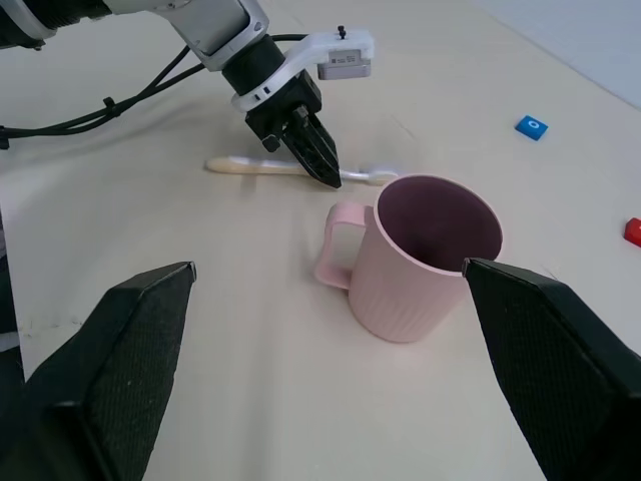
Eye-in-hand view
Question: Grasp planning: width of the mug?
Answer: 0.077 metres

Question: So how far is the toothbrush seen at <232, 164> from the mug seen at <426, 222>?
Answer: 0.194 metres

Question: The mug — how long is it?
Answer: 0.110 metres

